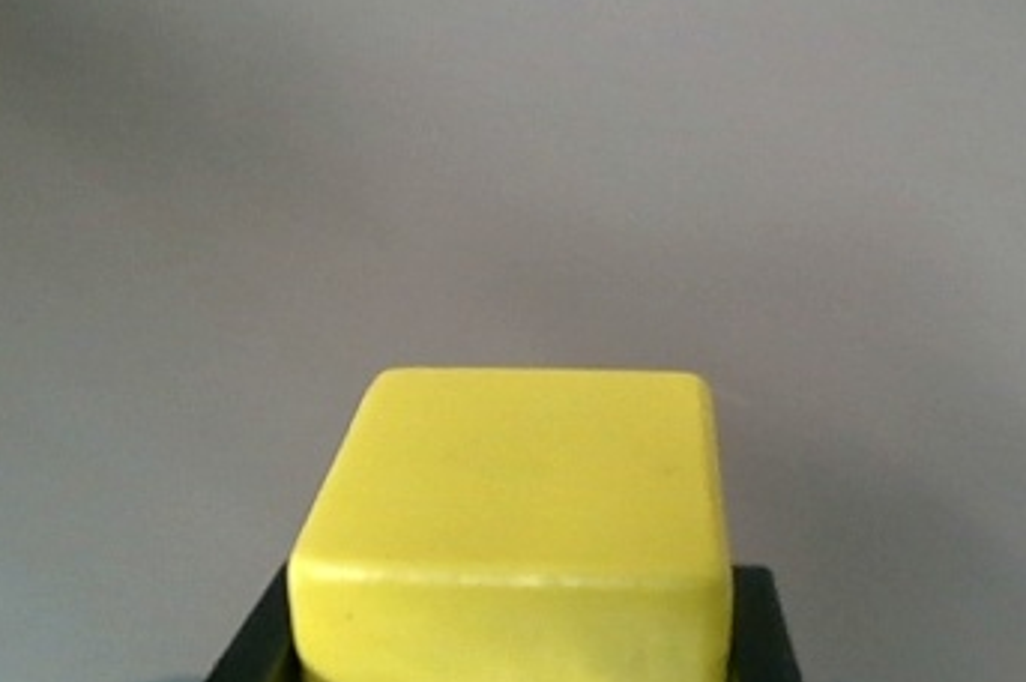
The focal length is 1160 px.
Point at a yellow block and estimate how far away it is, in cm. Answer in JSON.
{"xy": [513, 593], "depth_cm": 13.2}
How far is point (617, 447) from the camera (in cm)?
16.0
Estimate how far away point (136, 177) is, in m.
0.363
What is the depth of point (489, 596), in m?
0.133
